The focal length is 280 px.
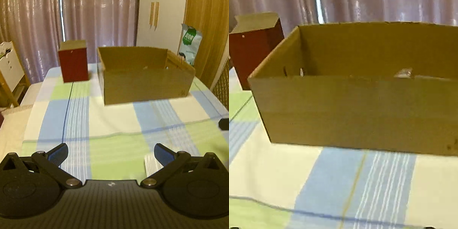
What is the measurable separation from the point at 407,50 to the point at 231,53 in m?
0.359

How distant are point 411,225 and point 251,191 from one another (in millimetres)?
228

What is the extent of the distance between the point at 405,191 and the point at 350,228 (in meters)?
0.091

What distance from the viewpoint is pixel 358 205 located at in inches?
13.68

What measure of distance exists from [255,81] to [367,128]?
17.1 centimetres

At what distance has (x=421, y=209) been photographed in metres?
0.331

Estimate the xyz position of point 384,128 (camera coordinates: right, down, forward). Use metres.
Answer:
(0.057, 0.019, 0.392)

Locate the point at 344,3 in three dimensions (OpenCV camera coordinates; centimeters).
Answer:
(1.0, -61.7, 148.9)

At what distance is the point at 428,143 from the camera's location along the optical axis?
391 millimetres

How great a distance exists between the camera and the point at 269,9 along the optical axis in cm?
155.5

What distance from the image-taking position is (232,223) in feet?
1.115

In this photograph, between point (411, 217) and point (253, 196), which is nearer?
point (411, 217)

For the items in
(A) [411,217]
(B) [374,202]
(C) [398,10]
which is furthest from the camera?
(C) [398,10]

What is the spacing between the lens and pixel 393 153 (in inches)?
16.42

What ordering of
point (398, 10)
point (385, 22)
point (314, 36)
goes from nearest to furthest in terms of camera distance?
point (385, 22) → point (314, 36) → point (398, 10)

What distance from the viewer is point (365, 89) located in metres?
0.360

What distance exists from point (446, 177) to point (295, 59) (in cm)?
34.9

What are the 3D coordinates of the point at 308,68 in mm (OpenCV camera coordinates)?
(-73, -100, 604)

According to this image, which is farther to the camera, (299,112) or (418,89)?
(299,112)

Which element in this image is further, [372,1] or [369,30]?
[372,1]

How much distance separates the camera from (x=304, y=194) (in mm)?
371

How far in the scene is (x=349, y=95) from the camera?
37.2 cm

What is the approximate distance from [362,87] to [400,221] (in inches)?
6.84
